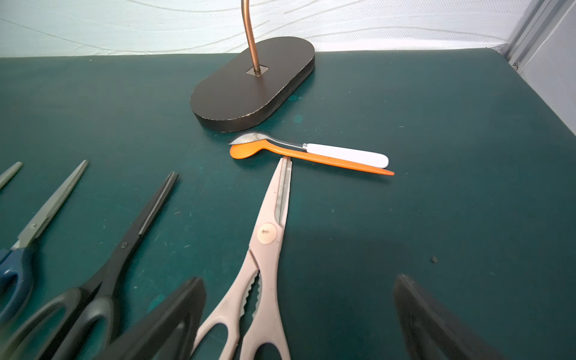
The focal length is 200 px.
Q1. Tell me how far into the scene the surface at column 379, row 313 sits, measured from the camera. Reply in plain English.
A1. Seen from the camera, the surface at column 379, row 313 lies at a depth of 14.6 cm.

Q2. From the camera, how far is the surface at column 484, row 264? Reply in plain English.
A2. The estimated depth of the surface at column 484, row 264 from the camera is 16.2 cm.

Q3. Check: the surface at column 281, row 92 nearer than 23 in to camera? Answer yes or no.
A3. Yes.

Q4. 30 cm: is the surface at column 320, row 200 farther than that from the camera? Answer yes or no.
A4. No.

